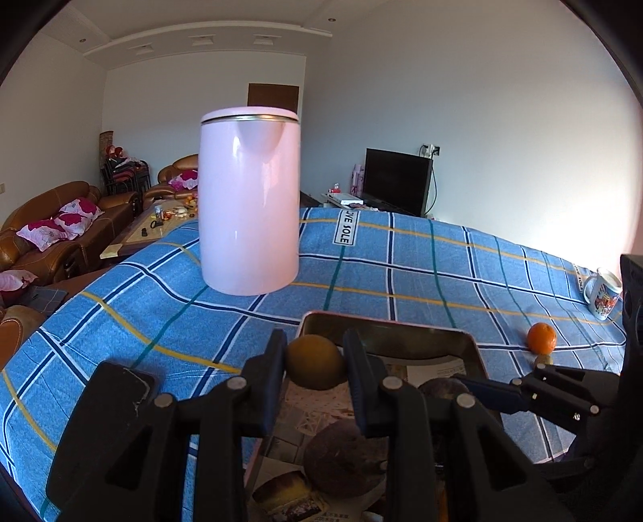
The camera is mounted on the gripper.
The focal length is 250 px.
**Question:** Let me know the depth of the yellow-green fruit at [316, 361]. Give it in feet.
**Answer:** 0.3

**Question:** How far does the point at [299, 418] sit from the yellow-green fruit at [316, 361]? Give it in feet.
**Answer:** 0.3

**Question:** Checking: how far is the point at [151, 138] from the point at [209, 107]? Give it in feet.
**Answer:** 3.5

